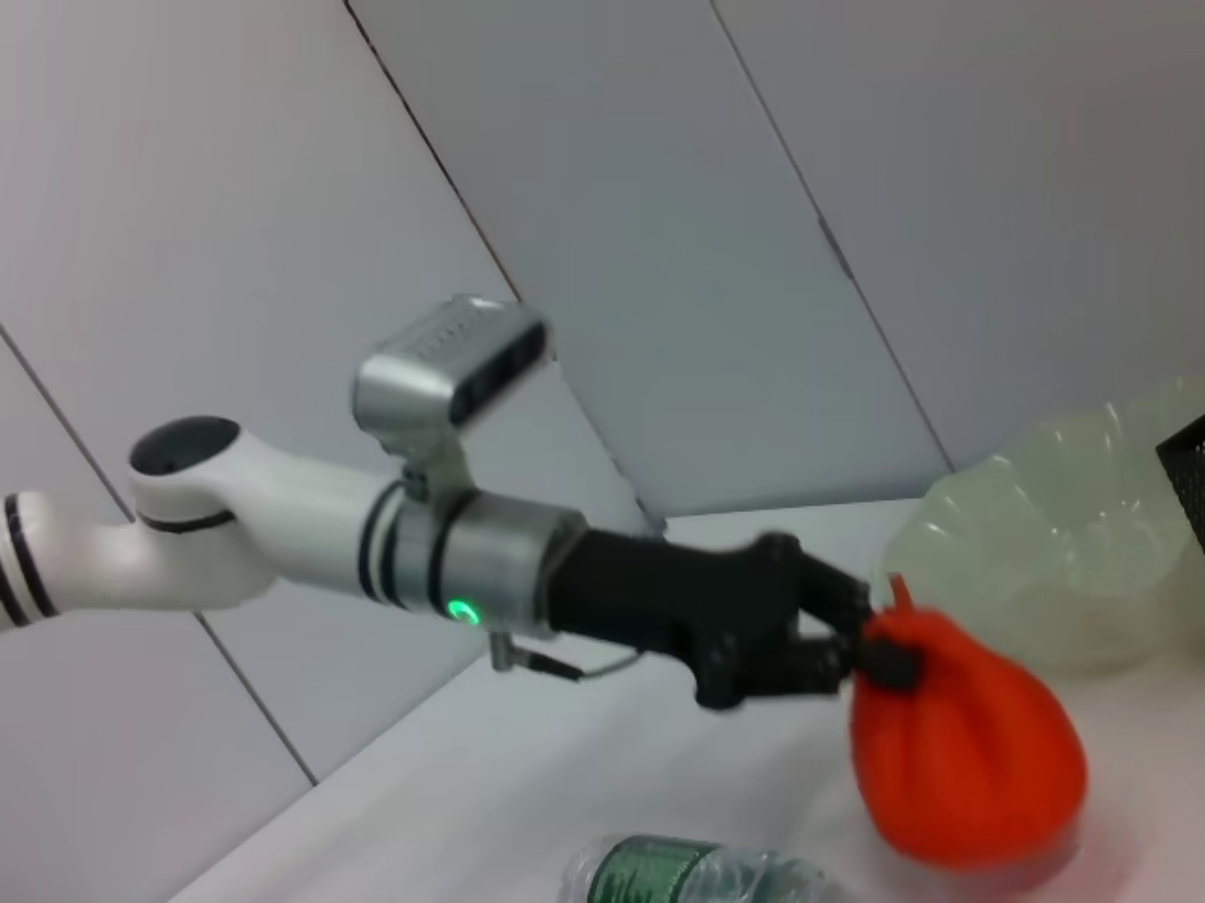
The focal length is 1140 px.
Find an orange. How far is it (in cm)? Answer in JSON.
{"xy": [968, 749], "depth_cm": 39.3}
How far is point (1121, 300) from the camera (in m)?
0.631
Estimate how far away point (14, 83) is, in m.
0.865
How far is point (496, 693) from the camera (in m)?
0.913
